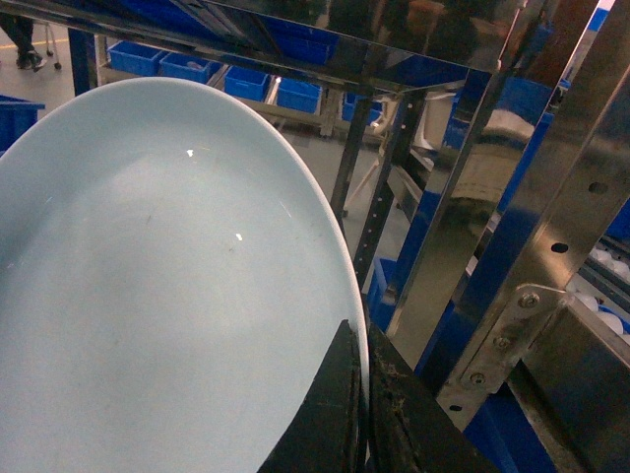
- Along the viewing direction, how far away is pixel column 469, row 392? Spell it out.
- Thirty-eight centimetres.
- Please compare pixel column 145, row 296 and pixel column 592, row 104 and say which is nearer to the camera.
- Pixel column 145, row 296.
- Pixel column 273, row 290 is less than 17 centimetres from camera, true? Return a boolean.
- True
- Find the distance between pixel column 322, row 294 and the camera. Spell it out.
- Ten centimetres.
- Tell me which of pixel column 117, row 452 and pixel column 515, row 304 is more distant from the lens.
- Pixel column 515, row 304.
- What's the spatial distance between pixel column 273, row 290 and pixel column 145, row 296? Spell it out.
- Five centimetres.
